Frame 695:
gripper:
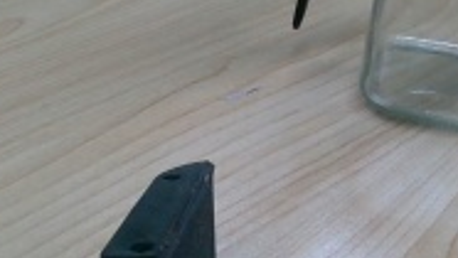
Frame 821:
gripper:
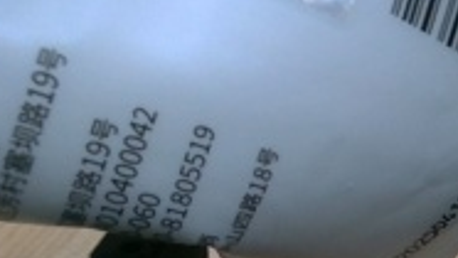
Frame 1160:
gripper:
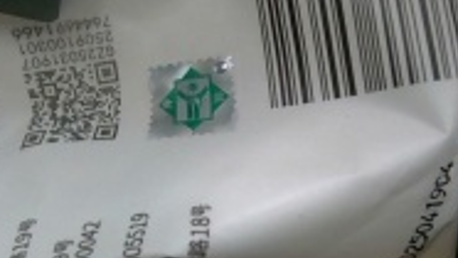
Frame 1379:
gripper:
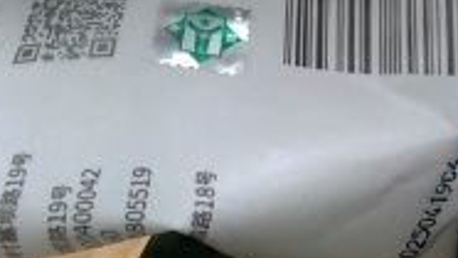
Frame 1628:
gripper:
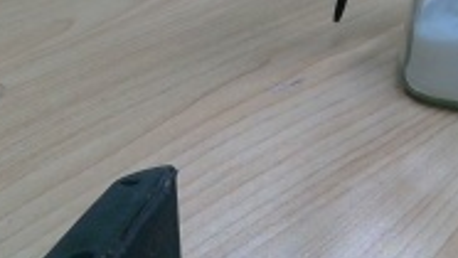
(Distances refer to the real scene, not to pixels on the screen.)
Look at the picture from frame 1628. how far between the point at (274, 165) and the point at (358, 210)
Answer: 35 mm.
